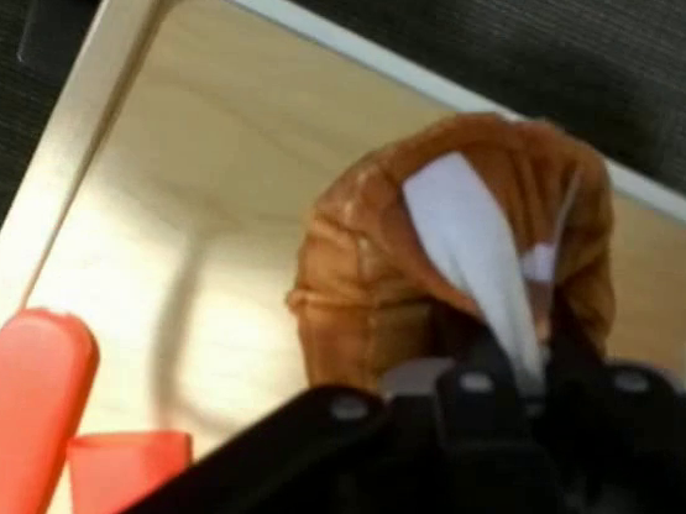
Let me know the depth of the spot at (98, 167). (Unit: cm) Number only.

33.9

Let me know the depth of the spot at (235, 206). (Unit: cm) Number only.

34.1

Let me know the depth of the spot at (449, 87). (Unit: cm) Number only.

34.0

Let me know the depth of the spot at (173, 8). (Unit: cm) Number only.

33.4

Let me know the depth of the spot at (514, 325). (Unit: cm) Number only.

14.7

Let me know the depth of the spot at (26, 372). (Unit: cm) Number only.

32.8

